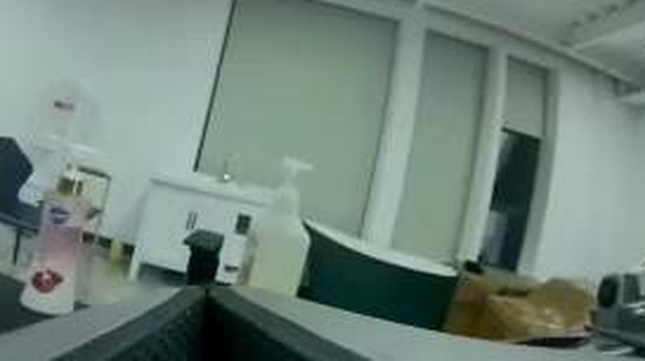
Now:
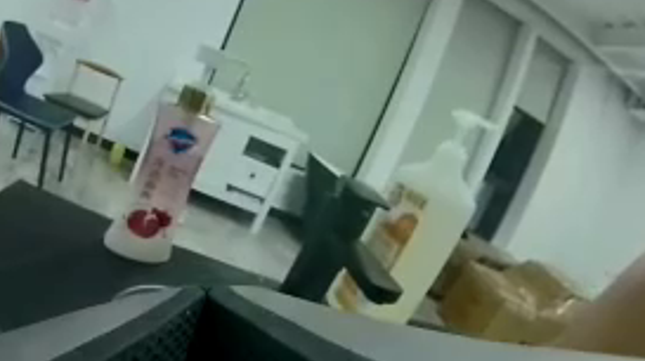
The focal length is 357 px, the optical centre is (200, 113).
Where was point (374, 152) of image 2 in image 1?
[373, 207]
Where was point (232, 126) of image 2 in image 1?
[221, 207]
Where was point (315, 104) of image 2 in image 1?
[303, 173]
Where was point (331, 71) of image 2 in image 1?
[312, 138]
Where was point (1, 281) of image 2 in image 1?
out of view
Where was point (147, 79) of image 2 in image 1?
[135, 174]
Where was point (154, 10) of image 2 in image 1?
[135, 110]
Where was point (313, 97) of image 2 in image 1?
[299, 167]
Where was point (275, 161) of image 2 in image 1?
hidden
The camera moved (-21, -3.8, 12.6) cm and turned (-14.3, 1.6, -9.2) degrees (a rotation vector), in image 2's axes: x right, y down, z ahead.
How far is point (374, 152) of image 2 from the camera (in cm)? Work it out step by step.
In image 1: (373, 207)
Lens distortion: too large to triangulate
Depth by eye ≈ 299.1 cm
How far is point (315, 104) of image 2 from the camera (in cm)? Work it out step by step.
In image 1: (303, 173)
Lens distortion: small
With the camera's turn undone = (303, 173) rotated by (14.3, -1.6, 9.2) degrees = (287, 98)
Parallax in x = 287 − 315 = -28 px
Pixels from centre = 287 − 200 = 87 px
Depth = (focal length × move right − pixels from centre × move ahead) / parallax = (357 × (-21) − 87 × 12.6) / (-28) = (-7497 − 1096.2) / (-28) = -8593.2 / (-28) = 306.9 cm
